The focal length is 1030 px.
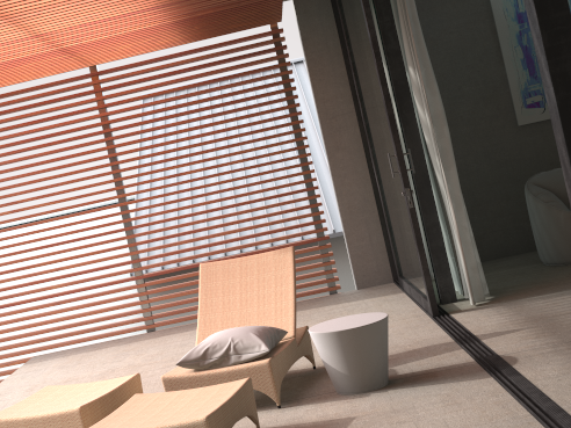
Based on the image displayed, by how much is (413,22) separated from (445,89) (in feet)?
7.98

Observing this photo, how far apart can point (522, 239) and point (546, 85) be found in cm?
657

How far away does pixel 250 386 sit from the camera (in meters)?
5.58

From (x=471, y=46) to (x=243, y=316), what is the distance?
4.64 meters

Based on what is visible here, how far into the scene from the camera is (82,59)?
9635 millimetres

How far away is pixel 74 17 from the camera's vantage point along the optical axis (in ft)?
24.3

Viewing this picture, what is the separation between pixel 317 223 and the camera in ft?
34.2

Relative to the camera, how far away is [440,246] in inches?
329

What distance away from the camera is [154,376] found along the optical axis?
790cm

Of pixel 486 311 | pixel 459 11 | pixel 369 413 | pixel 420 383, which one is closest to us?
pixel 369 413

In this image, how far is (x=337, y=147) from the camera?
1033 centimetres

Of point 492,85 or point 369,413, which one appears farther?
point 492,85

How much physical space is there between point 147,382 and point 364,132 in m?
3.80

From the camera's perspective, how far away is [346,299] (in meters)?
9.87

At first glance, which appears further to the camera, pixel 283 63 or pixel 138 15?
pixel 283 63

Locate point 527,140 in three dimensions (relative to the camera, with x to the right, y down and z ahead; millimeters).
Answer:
(2349, -722, 10345)

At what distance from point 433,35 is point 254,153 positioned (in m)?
5.82

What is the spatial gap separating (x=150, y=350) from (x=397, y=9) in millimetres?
3677

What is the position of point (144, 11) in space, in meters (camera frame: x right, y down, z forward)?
(-1.09, -1.58, 7.85)

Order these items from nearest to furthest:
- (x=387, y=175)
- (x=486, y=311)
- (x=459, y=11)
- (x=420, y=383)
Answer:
(x=420, y=383)
(x=486, y=311)
(x=387, y=175)
(x=459, y=11)

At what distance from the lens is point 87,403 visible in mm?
5828

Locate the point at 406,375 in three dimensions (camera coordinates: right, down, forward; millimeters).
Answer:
(712, 957, 6266)

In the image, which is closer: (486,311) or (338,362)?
(338,362)
